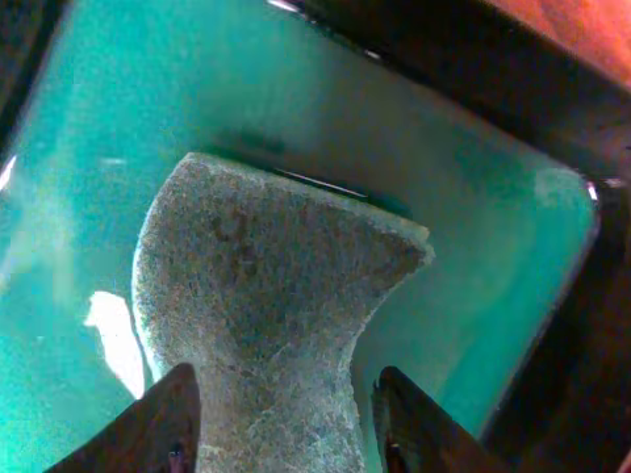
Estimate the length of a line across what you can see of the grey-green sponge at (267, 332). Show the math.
True span ≈ 6.4 cm
Endpoints: (133, 289), (351, 359)
Span in the image = sqrt((351 - 133)^2 + (359 - 289)^2) = 229 px
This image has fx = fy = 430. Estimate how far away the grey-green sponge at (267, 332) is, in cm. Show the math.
Depth = focal length * true span / span in the image = 430 * 6.4 / 229 = 12.0 cm
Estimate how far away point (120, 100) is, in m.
0.118
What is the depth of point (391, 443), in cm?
8.4
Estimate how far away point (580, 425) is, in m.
0.120
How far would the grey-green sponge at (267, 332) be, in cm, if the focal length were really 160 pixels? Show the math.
Depth = focal length * true span / span in the image = 160 * 6.4 / 229 = 4.5 cm
